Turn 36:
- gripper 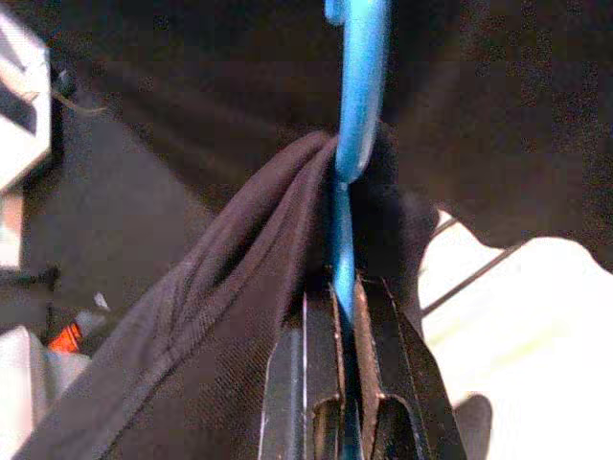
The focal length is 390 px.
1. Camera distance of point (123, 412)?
approximately 0.098m
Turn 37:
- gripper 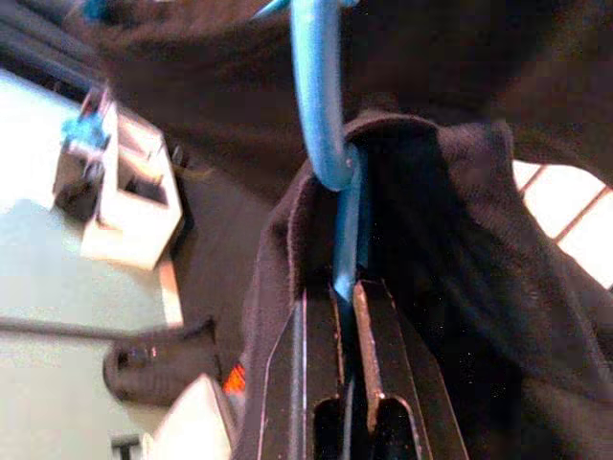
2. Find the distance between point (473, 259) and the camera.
approximately 0.098m
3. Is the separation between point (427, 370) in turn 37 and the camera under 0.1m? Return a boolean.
true
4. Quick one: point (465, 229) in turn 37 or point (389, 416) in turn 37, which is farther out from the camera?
point (465, 229) in turn 37
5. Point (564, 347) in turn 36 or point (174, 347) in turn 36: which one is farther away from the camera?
point (564, 347) in turn 36
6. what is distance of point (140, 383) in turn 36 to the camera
approximately 0.101m
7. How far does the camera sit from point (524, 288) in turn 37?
approximately 0.091m
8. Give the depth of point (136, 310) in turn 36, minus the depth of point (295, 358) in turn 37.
0.044m
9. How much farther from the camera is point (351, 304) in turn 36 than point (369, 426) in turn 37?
0.020m
